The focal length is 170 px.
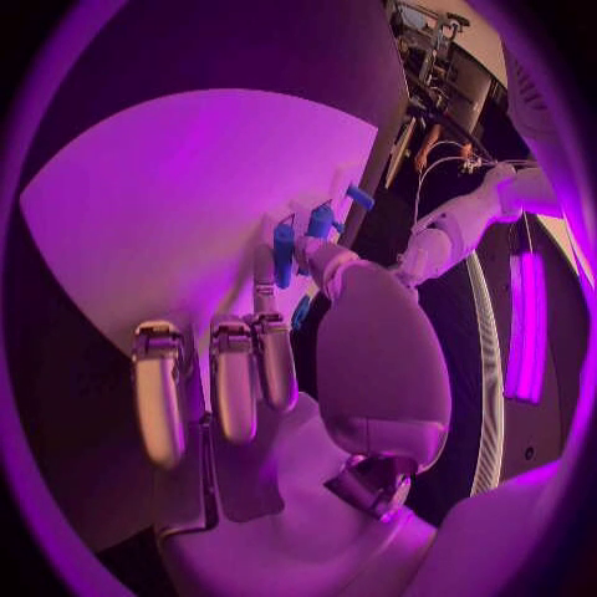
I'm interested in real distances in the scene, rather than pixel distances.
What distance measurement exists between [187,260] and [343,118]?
0.174 metres

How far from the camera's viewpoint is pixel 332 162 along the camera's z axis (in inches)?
6.08

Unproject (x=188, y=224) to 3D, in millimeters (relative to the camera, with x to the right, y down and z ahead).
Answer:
(-52, -29, 69)

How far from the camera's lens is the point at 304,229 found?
0.464 ft

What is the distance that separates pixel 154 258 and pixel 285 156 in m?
0.095

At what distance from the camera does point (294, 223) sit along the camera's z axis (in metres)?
0.129

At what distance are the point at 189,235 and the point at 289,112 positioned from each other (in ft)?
0.277

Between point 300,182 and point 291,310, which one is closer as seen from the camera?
point 300,182

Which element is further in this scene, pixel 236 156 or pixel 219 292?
pixel 219 292

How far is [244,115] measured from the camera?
0.203ft

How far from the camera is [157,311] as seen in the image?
0.238 feet

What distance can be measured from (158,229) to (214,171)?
3.4 centimetres

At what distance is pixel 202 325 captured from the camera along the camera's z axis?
0.112 m

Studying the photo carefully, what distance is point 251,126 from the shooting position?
69 millimetres

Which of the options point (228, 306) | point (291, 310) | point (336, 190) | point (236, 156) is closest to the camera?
point (236, 156)

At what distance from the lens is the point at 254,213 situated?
0.105 metres

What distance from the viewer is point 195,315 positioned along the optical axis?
0.102m

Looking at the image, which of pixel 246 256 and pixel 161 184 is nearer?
pixel 161 184

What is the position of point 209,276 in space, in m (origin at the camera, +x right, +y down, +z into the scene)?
(-0.054, -0.011, 0.098)

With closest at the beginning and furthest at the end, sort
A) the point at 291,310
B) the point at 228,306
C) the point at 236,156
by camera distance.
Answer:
the point at 236,156
the point at 228,306
the point at 291,310

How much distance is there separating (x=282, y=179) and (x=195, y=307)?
0.094 meters

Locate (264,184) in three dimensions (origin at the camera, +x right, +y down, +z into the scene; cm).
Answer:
(-2.0, -5.9, 9.9)
